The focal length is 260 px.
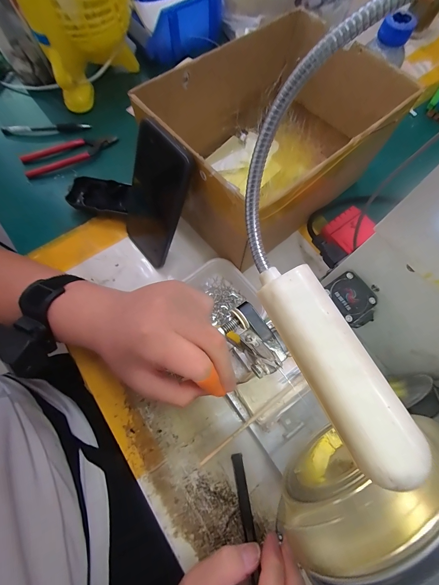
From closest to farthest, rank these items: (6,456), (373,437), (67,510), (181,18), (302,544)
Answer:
(373,437), (302,544), (6,456), (67,510), (181,18)

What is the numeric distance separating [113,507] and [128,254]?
0.31 meters

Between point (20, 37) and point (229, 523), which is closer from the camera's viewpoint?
point (229, 523)

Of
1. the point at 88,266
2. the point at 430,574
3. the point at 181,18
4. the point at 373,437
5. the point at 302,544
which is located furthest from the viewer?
the point at 181,18

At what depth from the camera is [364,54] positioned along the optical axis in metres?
0.32

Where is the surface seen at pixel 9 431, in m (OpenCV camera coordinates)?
(-0.201, 0.134, 0.253)

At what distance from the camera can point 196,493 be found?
0.936 ft

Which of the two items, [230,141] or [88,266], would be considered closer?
[88,266]

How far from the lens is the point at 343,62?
347 millimetres

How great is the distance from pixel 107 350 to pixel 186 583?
20.9cm

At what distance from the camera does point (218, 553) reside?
0.23 meters

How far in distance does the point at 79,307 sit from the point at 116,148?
314mm

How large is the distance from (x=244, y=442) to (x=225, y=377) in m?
0.13

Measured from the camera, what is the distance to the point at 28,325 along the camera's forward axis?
0.26 meters

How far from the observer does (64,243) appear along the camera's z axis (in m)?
0.38

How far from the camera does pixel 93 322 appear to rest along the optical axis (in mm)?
232

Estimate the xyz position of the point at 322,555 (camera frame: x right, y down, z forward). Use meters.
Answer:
(0.052, 0.134, 0.134)

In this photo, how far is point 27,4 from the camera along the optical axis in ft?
1.14

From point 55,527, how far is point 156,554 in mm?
141

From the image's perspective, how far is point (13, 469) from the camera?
0.793ft

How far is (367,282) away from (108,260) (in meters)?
0.32

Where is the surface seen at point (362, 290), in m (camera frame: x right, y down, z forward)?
(0.135, -0.002, 0.249)

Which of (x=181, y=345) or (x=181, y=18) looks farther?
(x=181, y=18)
